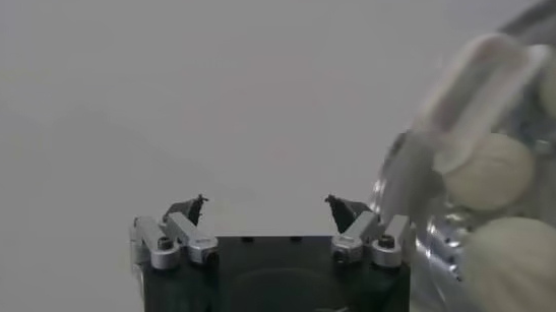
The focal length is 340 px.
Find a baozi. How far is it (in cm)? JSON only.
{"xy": [491, 171], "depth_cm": 29.6}
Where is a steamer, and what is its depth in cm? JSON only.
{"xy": [399, 182], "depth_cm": 33.9}
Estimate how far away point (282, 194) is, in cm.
56.2
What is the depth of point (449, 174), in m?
0.316
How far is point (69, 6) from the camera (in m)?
0.551
